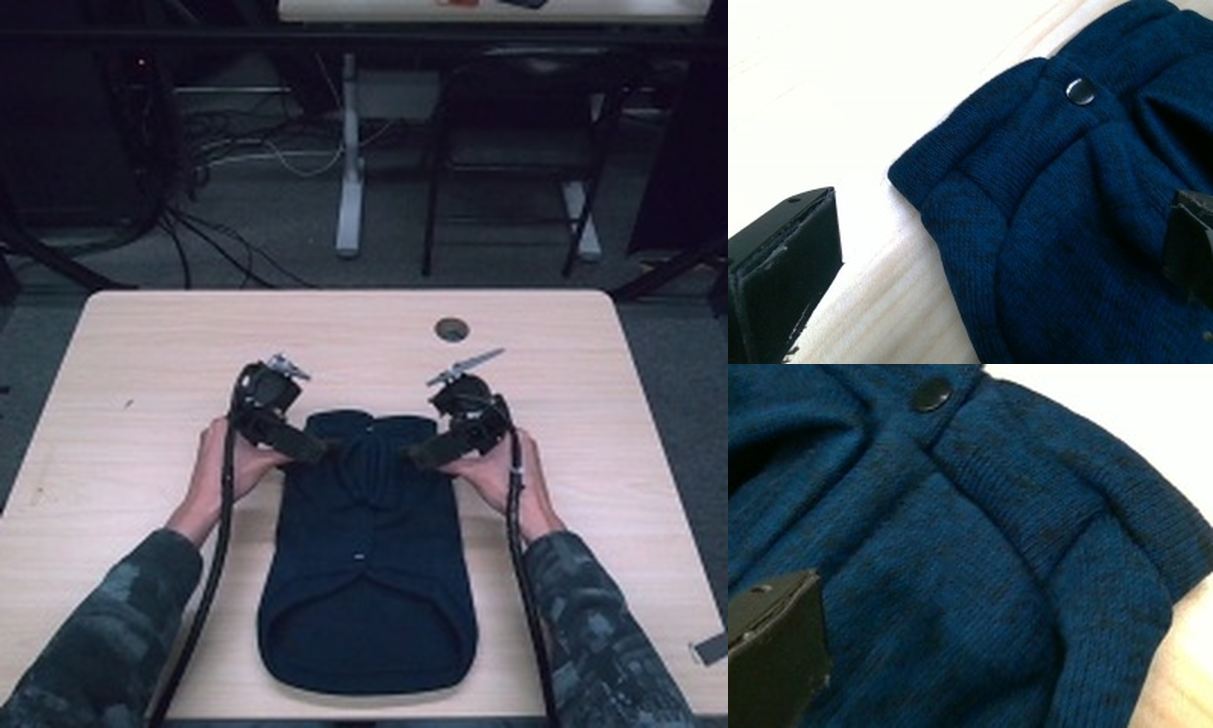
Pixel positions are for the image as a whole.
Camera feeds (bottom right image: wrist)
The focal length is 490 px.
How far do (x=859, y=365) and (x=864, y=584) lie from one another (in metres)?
0.068

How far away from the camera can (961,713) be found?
0.114 meters

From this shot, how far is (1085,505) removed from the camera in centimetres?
12.1

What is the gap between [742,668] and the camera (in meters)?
0.067

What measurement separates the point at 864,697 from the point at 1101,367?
122 millimetres

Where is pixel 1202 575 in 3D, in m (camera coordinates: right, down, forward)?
(0.059, 0.007, 0.119)

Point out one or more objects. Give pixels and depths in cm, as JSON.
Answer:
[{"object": "garment", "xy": [914, 563], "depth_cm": 12.1}]

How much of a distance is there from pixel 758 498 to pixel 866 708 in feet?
0.216

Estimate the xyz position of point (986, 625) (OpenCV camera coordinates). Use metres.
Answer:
(0.004, 0.018, 0.114)

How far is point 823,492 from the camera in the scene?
0.134 m

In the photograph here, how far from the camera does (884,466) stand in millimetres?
132

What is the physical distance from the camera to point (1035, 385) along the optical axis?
0.526 feet

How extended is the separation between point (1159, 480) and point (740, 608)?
97 millimetres

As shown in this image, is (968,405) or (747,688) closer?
(747,688)

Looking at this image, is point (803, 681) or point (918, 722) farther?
point (918, 722)

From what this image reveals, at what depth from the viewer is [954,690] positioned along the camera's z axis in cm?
11.4

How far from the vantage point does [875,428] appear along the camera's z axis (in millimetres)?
140
